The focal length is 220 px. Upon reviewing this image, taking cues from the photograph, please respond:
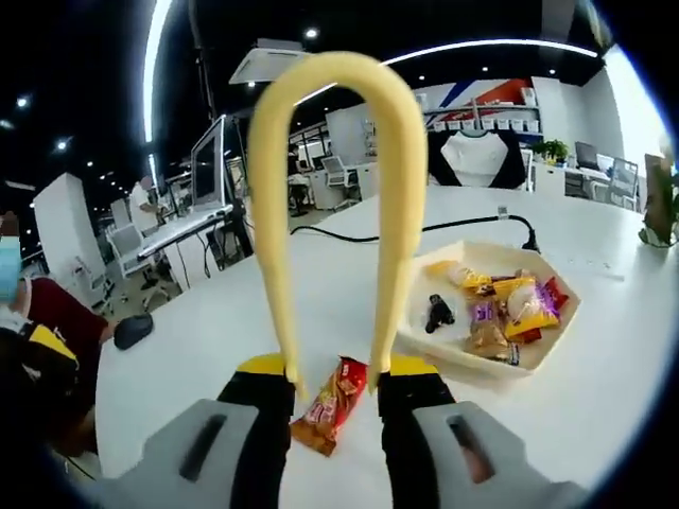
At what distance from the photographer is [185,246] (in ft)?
5.07

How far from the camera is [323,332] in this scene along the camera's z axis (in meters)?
0.23

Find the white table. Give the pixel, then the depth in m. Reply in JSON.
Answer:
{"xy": [212, 318], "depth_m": 0.280}

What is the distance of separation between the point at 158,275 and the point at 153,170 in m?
2.61

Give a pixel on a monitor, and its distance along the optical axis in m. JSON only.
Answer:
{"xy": [207, 165], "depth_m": 0.522}

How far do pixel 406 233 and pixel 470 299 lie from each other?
7.93 inches

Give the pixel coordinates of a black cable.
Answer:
(466, 221)

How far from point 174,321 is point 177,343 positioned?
0.227 ft

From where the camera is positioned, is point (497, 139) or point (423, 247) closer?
point (423, 247)

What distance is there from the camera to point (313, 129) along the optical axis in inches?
207.78

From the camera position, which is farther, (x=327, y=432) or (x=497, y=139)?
(x=497, y=139)

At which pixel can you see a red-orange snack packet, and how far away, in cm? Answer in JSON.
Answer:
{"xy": [331, 403], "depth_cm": 13.3}

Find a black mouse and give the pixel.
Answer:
(133, 331)

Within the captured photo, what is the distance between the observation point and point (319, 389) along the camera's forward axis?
15.8cm

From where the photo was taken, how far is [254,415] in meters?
0.05

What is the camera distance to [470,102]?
3.21 metres

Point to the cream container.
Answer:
(535, 355)

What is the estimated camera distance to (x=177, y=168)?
3805mm

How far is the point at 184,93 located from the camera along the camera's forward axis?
2196 mm

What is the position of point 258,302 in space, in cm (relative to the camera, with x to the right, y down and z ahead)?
(-11.3, 7.2, 30.3)

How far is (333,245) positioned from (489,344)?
0.35 meters

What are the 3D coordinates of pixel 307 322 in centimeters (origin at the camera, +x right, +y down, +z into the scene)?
(-3.4, 8.0, 24.4)

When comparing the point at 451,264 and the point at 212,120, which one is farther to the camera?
the point at 212,120
